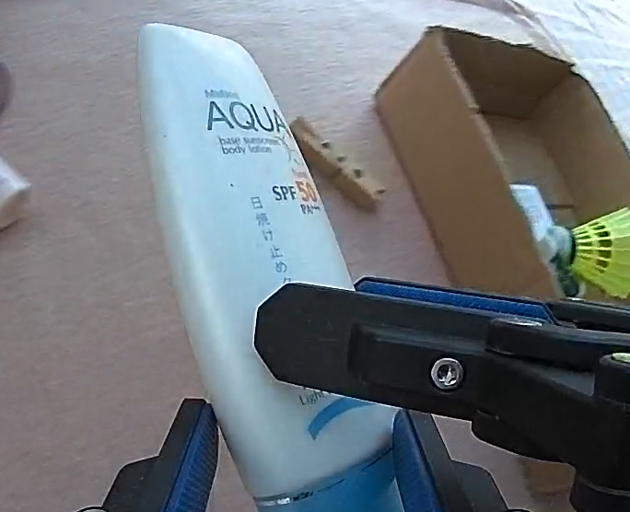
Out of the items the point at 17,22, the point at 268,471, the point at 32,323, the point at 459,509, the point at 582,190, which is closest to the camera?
the point at 459,509

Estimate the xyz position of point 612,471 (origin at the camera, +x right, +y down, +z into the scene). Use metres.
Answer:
(0.037, 0.027, 0.060)

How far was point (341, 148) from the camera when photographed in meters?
0.286

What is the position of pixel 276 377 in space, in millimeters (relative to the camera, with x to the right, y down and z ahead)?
(-6, 21, 95)

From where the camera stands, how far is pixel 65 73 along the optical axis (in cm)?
22.5

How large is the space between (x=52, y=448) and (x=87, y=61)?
169 mm

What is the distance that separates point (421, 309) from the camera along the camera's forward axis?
8.0cm

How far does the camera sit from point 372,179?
0.280 metres

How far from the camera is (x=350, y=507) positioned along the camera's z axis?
0.101 meters

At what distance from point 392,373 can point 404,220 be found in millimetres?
217

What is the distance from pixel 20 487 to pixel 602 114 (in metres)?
0.408

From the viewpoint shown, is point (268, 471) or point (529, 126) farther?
point (529, 126)

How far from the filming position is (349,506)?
101mm

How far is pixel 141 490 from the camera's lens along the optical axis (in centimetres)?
8.3

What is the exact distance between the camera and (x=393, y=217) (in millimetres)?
286

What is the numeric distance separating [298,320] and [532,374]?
38 millimetres

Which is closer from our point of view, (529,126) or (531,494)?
(531,494)
